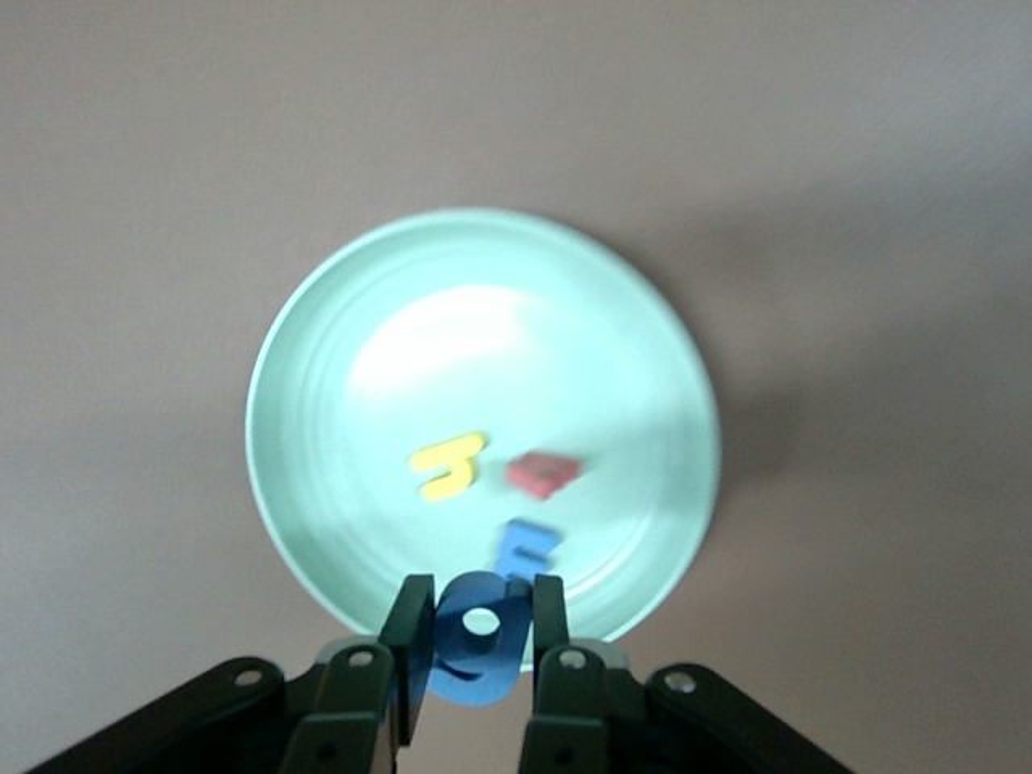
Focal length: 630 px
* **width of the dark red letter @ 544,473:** 0.8 inches
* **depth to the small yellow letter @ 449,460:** 11.0 inches
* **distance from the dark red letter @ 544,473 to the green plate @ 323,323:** 4.5 inches
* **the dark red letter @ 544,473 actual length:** 1.1 inches
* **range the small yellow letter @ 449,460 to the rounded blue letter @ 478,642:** 5.3 inches
